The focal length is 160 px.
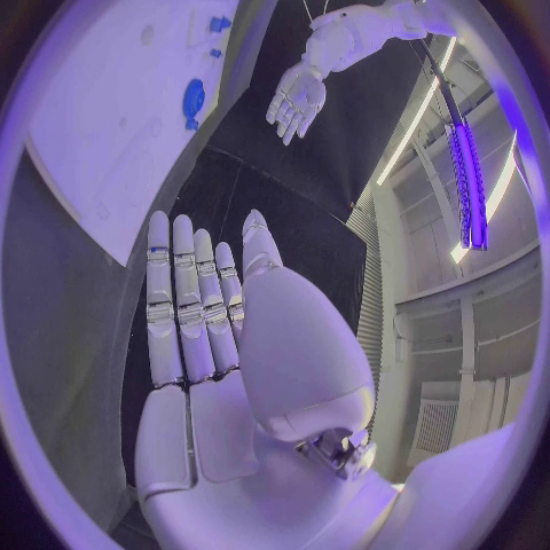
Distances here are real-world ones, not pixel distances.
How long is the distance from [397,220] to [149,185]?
2837mm

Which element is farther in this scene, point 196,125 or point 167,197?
point 167,197

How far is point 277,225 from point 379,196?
1876mm

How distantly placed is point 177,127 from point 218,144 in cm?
74.3

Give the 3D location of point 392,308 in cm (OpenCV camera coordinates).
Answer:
(140.2, 31.4, 142.7)

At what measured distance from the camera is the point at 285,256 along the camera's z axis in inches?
34.91

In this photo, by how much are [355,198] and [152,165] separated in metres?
1.268

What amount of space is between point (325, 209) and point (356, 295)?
23.33 inches

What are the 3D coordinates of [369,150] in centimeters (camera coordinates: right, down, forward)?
(68.5, -68.1, 80.2)

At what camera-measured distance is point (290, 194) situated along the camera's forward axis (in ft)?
3.141

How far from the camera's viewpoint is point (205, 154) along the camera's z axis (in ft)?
2.489

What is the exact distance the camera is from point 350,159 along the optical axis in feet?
2.830

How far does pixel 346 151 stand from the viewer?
2.722 feet

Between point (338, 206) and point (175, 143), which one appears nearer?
point (175, 143)

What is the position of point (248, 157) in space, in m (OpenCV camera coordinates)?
(-0.133, -0.579, 0.850)

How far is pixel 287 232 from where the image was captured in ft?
2.986

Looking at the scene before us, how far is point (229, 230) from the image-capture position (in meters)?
0.771

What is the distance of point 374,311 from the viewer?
1.271 meters

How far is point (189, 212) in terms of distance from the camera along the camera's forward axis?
69.3 centimetres

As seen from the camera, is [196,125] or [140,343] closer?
[196,125]

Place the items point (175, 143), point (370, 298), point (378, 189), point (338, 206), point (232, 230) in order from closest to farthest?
1. point (175, 143)
2. point (232, 230)
3. point (338, 206)
4. point (370, 298)
5. point (378, 189)

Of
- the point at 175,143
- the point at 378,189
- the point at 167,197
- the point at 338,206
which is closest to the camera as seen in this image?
the point at 175,143

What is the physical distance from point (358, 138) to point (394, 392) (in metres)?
2.081
